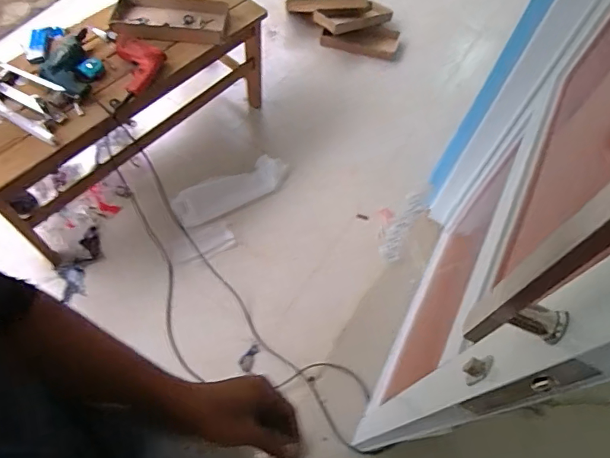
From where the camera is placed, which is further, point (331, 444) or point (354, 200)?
point (354, 200)

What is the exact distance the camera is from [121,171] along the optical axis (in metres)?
1.619

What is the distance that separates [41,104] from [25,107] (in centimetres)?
6.3

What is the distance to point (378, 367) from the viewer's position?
1364 millimetres

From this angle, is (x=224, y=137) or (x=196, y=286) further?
(x=224, y=137)

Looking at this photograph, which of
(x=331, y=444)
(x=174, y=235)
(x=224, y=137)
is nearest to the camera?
(x=331, y=444)

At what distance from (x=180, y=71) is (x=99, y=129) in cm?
31.0

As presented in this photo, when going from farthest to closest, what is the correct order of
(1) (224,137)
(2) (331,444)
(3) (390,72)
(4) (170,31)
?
(3) (390,72) → (1) (224,137) → (4) (170,31) → (2) (331,444)

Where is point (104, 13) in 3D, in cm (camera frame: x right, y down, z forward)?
(-66.2, -71.0, 150.6)

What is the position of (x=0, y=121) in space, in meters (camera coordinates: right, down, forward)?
(-0.852, -0.300, 1.260)

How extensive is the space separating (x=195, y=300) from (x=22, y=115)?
75.0cm

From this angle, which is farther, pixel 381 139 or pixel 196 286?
pixel 381 139

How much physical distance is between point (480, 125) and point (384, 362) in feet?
2.449

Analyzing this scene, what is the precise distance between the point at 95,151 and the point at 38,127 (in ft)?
1.435

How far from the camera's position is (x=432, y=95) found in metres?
1.994

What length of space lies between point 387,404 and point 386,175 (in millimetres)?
869

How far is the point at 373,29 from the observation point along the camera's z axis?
2111 millimetres

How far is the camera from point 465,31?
2.161 m

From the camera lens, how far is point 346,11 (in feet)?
6.841

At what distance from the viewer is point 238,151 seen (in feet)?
6.060

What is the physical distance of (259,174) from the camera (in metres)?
1.709

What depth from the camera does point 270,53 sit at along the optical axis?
209.0 cm

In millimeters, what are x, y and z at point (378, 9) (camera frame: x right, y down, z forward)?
(328, -989, 2101)
